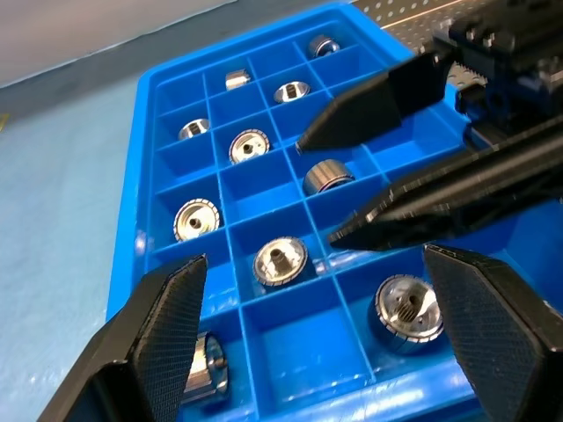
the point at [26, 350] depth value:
246 millimetres.
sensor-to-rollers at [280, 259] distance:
206 millimetres.
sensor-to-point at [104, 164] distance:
370 millimetres.
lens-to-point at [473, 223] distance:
101 millimetres.
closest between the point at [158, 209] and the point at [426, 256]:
The point at [426, 256].
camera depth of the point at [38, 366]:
236 millimetres.
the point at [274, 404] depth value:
170 millimetres.
